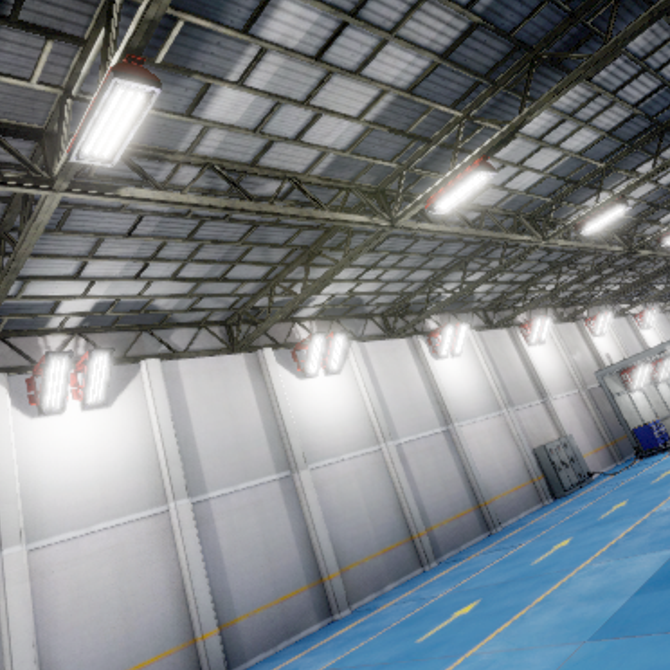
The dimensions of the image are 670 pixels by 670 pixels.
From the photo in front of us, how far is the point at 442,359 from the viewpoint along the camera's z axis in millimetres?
25422

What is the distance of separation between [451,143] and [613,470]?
21.9m

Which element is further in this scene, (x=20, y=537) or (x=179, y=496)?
(x=179, y=496)

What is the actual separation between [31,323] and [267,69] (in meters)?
9.62

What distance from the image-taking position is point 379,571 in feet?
61.7

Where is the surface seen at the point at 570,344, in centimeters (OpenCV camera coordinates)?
(1364, 36, 3363)

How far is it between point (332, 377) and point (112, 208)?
37.3 ft

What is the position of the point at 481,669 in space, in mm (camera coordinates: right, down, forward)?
(2043, 4533, 8698)

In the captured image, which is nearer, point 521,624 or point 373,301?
point 521,624

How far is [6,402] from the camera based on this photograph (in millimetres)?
13864

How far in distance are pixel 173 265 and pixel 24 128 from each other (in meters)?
6.06

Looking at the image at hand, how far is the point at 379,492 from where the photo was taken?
20098 mm

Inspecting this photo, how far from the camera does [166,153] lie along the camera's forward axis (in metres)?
10.0

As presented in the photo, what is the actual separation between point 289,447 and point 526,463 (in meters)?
12.4

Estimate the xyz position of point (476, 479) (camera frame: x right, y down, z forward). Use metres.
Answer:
(5.45, 5.37, 23.07)

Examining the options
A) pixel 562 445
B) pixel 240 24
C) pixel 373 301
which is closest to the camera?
pixel 240 24

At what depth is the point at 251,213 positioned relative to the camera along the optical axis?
35.5 feet

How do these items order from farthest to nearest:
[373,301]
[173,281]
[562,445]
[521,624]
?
[562,445] → [373,301] → [173,281] → [521,624]

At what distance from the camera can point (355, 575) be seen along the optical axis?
59.8 ft

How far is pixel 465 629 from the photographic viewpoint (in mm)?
11039

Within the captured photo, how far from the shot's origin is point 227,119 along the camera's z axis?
980 centimetres

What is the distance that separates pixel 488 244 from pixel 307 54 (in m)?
12.9

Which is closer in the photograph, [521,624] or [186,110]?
[186,110]
